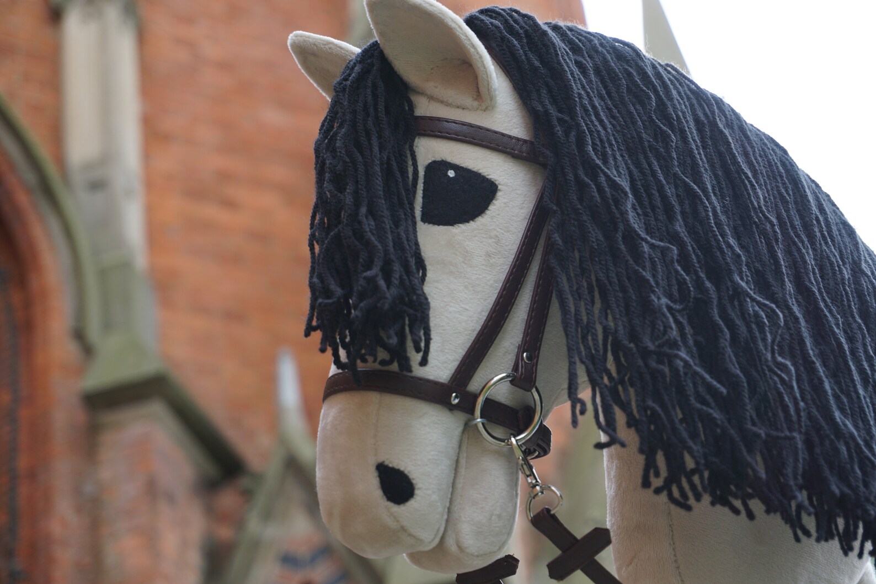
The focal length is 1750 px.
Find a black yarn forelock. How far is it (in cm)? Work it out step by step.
Pixel: (367, 223)
Edge pixels: (357, 380), (367, 46)
Apparent size = √((367 - 357)² + (380 - 46)²) = 334 px
Real size ≈ 18.9 cm
Distance = focal length · real size / apparent size = 1750 · 18.9 / 334 = 99.0 cm
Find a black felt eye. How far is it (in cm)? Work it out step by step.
Pixel: (454, 193)
Edge pixels: (423, 195), (497, 189)
Apparent size = √((497 - 423)² + (195 - 189)²) = 74 px
Real size ≈ 4.3 cm
Distance = focal length · real size / apparent size = 1750 · 4.3 / 74 = 101.7 cm
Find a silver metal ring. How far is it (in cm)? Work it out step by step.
Pixel: (484, 427)
Edge pixels: (482, 388), (530, 437)
Apparent size = √((530 - 482)² + (437 - 388)²) = 69 px
Real size ≈ 3.8 cm
Distance = focal length · real size / apparent size = 1750 · 3.8 / 69 = 96.4 cm
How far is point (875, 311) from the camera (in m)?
1.068
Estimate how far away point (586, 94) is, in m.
1.032
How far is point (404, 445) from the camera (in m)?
0.963
